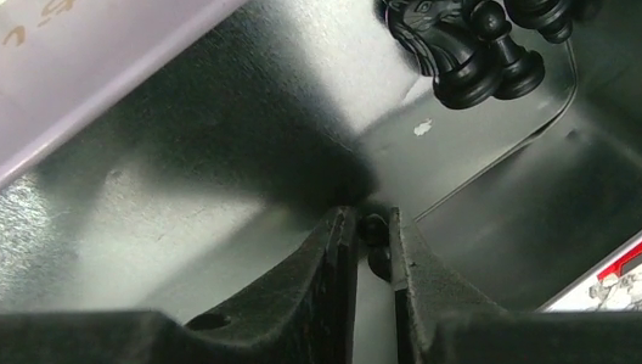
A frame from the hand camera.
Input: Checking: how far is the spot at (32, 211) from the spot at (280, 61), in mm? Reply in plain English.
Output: It's about 60 mm.
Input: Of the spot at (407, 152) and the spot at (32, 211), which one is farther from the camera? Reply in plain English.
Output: The spot at (407, 152).
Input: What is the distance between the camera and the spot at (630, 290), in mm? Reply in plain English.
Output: It's 279 mm away.
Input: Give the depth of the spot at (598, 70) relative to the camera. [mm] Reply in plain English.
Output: Its depth is about 132 mm.
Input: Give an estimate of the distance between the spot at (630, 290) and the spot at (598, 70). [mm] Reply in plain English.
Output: It's about 199 mm.
